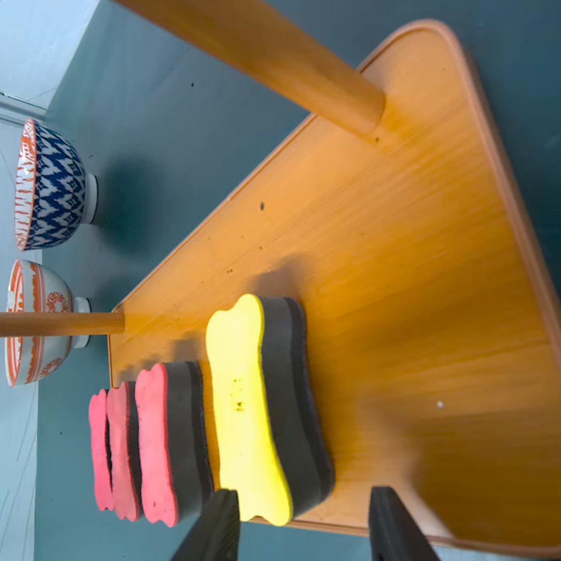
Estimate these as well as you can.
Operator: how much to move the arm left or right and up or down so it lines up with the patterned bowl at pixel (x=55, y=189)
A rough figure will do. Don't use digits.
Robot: left eight inches, up one inch
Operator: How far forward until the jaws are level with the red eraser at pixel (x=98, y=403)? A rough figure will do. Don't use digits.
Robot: five inches
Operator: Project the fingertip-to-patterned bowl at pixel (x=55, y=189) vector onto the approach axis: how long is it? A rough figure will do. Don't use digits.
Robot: ten inches
